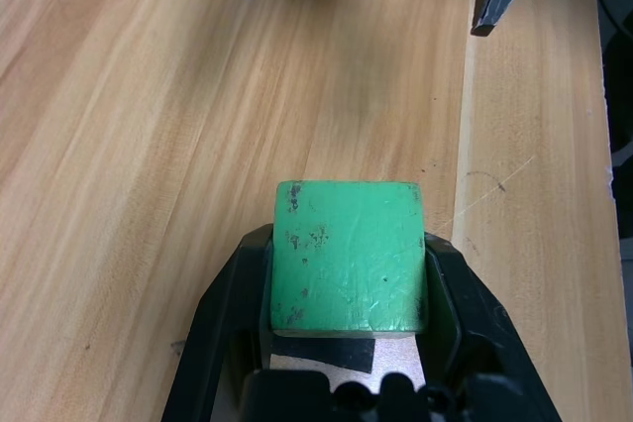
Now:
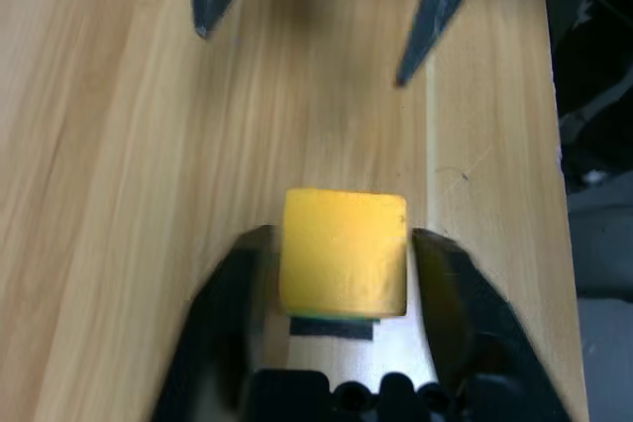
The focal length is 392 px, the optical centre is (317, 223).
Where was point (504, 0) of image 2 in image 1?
[555, 7]
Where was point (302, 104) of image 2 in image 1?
[317, 76]
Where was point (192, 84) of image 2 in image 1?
[190, 34]
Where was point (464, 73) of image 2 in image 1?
[506, 74]
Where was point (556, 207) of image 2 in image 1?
[606, 237]
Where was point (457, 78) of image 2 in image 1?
[498, 77]
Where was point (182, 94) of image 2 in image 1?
[176, 42]
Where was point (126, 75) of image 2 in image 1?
[111, 11]
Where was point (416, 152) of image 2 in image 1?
[446, 149]
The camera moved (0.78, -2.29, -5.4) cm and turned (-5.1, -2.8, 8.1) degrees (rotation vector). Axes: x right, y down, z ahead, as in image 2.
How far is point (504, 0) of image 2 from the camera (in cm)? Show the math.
Same point in image 1: (555, 7)
Lens distortion: small
With the camera's turn undone = (555, 7) rotated by (5.1, 2.8, -8.1) degrees = (559, -85)
Parallax in y = -85 - 0 = -85 px
Pixels from centre = -85 - 223 = -308 px
Depth = (focal length × move down - pixels from centre × move ahead) / parallax = (392 × (-2.29) - (-308) × (-5.4)) / (-85) = (-897.68 - 1663.2) / (-85) = -2560.88 / (-85) = 30.1 cm
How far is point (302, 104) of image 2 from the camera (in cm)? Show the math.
Same point in image 1: (317, 76)
Lens distortion: small
With the camera's turn undone = (317, 76) rotated by (5.1, 2.8, -8.1) degrees = (312, 35)
Parallax in y = 35 - 104 = -69 px
Pixels from centre = 35 - 223 = -188 px
Depth = (focal length × move down - pixels from centre × move ahead) / parallax = (392 × (-2.29) - (-188) × (-5.4)) / (-69) = (-897.68 - 1015.2) / (-69) = -1912.88 / (-69) = 27.7 cm
